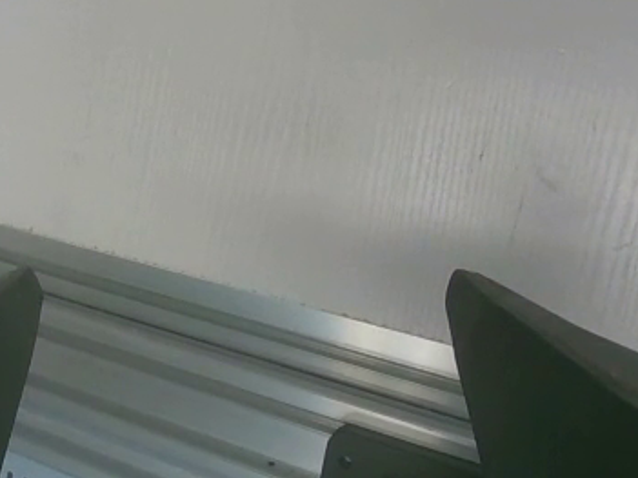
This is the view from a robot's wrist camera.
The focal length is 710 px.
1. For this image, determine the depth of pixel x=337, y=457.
approx. 35 cm
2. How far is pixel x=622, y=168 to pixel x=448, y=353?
approx. 11 cm
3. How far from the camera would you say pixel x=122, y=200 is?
approx. 37 cm
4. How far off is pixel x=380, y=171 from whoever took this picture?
approx. 34 cm
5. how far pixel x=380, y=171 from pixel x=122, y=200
approx. 14 cm
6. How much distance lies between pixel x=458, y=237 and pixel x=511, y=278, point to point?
approx. 3 cm
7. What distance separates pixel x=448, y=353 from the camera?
approx. 33 cm
